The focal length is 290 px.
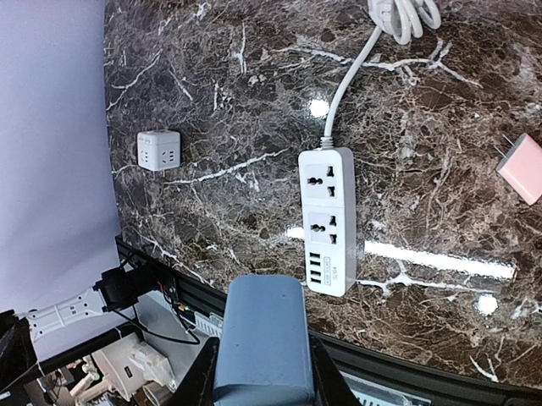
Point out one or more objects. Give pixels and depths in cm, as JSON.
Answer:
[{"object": "white strip", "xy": [326, 218], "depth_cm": 28.8}, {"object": "blue plug", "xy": [260, 339], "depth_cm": 7.5}]

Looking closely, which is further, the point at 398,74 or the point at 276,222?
the point at 276,222

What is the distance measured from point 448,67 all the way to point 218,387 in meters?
0.28

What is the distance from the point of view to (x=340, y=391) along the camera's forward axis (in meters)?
0.06

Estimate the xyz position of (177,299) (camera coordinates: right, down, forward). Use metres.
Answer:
(-0.183, 0.206, 0.580)

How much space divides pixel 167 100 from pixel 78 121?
1.128 feet

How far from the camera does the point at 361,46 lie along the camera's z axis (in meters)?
0.25

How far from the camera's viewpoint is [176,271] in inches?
22.39

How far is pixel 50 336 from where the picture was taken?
1.965ft

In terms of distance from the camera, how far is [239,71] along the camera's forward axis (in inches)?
13.74

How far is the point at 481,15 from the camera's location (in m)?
0.17

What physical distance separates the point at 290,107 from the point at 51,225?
0.65 meters

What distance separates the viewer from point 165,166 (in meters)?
0.44

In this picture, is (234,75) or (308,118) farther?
(234,75)

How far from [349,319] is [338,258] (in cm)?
10.2

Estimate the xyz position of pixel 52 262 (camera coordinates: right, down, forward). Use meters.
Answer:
(-0.544, 0.152, 0.601)

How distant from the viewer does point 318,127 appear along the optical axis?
30.2 centimetres

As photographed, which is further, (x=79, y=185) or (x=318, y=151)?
(x=79, y=185)
